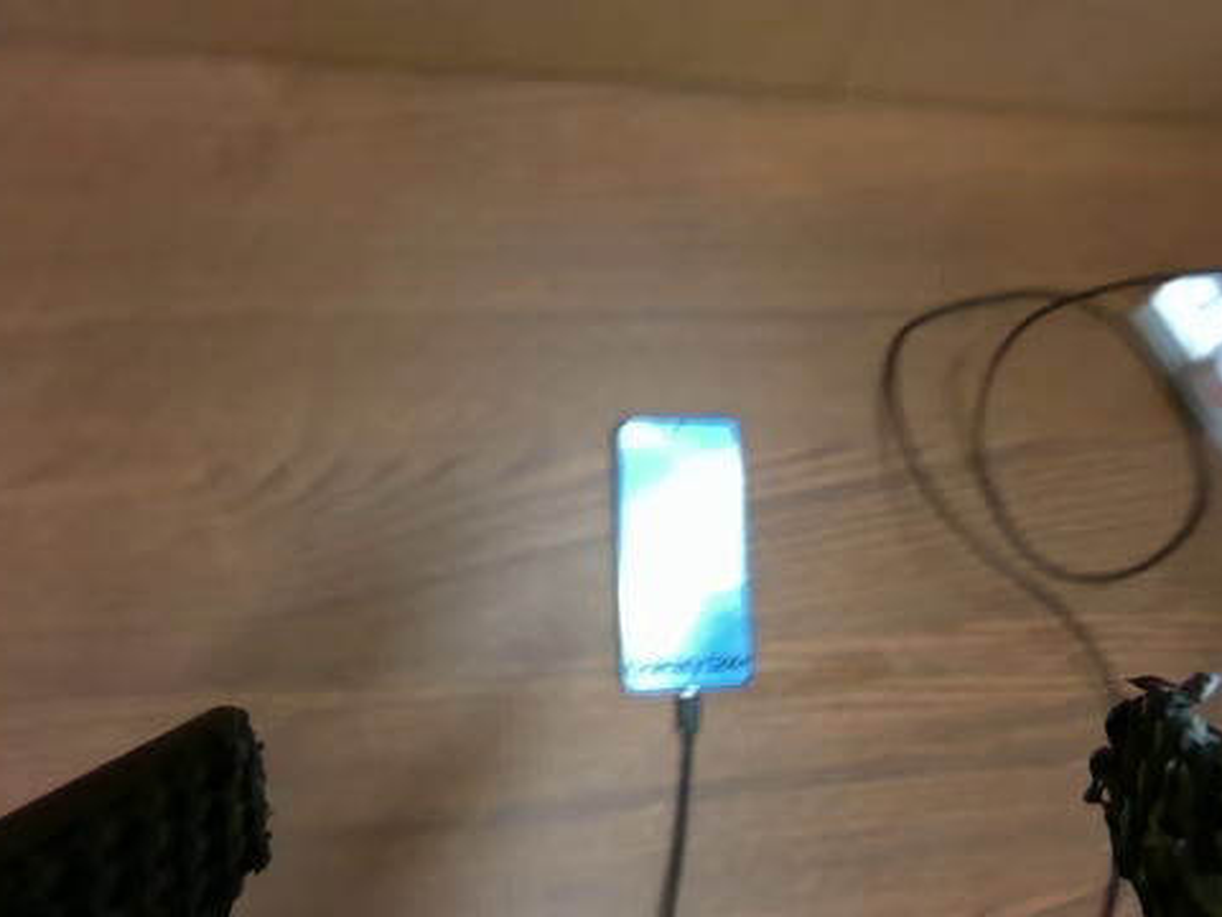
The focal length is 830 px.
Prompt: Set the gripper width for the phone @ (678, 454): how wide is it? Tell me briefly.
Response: The breadth of the phone @ (678, 454) is about 0.078 metres.

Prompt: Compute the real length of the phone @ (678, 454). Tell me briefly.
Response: At full length, the phone @ (678, 454) measures close to 0.161 metres.

